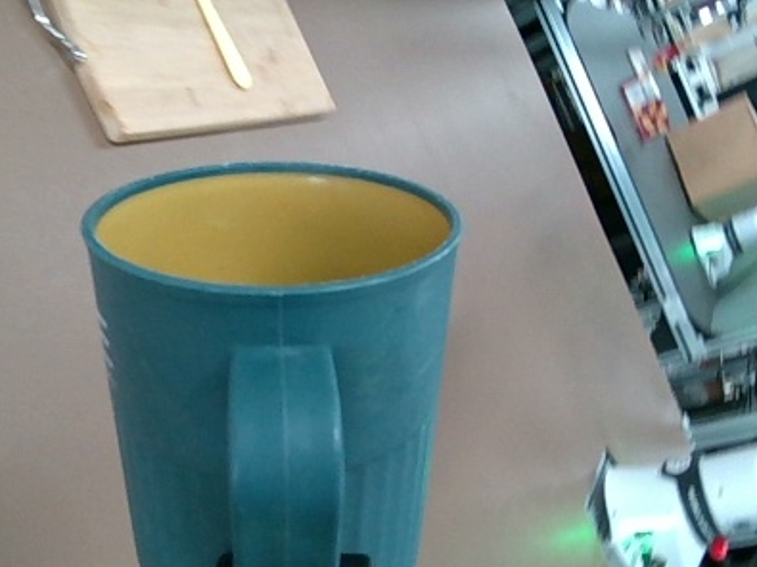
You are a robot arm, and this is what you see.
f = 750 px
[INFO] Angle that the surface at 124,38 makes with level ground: 1°
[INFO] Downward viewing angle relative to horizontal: 29°
